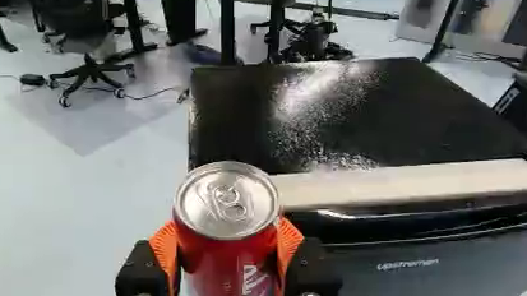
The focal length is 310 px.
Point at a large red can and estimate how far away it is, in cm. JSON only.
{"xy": [225, 206], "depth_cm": 16.2}
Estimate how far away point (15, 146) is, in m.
1.822
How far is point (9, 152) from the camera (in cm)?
177.3
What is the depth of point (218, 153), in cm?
38.6
